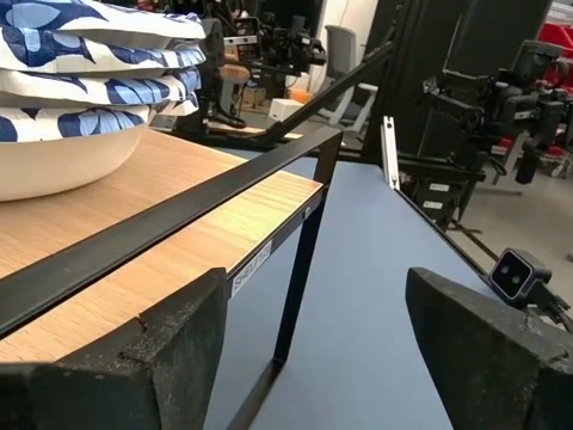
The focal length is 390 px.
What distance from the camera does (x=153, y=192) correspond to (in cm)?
16.8

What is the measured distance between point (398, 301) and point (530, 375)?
13.86 inches

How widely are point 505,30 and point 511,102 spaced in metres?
1.75

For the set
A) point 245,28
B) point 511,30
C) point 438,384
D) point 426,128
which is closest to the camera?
point 438,384

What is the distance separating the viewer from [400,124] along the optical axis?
0.89 meters

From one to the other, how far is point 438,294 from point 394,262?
0.40 m

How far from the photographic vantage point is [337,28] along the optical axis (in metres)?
2.98

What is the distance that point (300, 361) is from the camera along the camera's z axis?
29.6 cm

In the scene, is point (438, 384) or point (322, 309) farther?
point (322, 309)

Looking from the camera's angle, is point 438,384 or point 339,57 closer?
point 438,384

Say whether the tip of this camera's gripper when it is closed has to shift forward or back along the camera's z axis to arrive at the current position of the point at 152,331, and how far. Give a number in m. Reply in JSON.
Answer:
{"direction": "back", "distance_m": 0.042}

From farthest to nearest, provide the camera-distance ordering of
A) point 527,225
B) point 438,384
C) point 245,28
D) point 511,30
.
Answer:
point 527,225
point 511,30
point 245,28
point 438,384

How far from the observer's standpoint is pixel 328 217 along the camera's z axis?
21.54 inches

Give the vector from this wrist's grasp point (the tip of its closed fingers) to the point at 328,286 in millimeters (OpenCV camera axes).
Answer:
(34, 53, 288)

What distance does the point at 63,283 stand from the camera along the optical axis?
83 mm

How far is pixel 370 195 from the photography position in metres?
0.66

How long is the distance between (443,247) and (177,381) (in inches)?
20.39

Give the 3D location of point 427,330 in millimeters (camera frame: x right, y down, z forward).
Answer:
(34, 28, 93)

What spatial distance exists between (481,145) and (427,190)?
0.562ft

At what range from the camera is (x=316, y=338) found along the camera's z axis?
323mm

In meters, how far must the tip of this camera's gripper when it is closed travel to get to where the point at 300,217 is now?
0.09

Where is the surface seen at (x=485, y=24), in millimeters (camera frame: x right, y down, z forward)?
(1113, -1066, 2163)

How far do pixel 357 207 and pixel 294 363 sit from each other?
0.35m

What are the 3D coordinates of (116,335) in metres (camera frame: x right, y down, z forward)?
(-0.029, 0.021, 0.066)

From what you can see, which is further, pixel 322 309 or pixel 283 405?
pixel 322 309

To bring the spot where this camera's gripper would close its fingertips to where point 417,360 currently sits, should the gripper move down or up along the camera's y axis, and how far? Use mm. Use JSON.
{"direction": "down", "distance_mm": 102}

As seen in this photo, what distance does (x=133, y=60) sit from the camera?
137 millimetres
